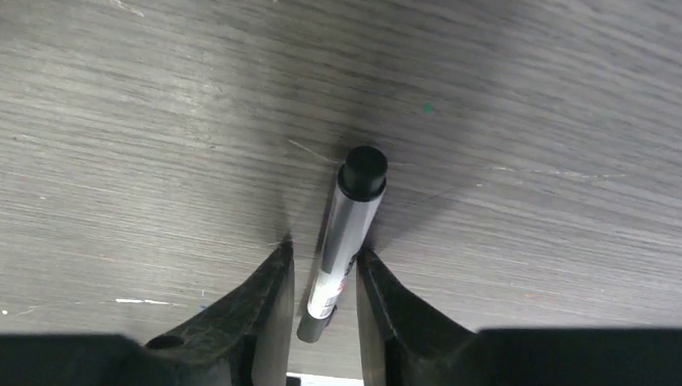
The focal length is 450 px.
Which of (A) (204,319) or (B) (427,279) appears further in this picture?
(B) (427,279)

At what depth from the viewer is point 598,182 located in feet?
0.349

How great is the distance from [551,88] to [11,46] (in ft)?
0.310

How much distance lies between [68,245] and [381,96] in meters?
0.126

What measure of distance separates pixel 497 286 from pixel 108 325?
0.208m

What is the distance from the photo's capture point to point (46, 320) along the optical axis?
24.1cm

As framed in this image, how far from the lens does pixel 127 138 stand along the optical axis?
0.319ft

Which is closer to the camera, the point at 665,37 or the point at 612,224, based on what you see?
the point at 665,37

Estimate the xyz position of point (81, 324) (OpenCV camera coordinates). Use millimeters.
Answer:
(-145, 74, 244)

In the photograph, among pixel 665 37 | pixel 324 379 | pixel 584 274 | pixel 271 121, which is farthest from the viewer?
pixel 324 379

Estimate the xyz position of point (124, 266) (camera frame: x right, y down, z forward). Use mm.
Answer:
(-81, 28, 165)

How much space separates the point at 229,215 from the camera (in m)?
0.127

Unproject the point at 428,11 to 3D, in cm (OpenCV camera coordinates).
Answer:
(1.3, -2.7, 6.8)

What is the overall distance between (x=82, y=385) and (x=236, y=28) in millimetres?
56

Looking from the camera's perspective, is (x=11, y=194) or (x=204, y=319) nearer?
(x=204, y=319)

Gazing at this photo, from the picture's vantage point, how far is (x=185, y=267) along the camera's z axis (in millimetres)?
163

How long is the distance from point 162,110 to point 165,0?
0.087 ft

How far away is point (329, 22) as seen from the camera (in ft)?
0.230

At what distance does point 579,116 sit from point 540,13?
0.028 m

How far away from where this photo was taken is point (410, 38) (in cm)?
7.2

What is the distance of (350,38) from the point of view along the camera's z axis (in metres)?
0.073

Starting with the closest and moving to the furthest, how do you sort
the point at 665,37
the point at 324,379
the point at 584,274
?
the point at 665,37 < the point at 584,274 < the point at 324,379

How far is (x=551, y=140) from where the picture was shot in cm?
9.3
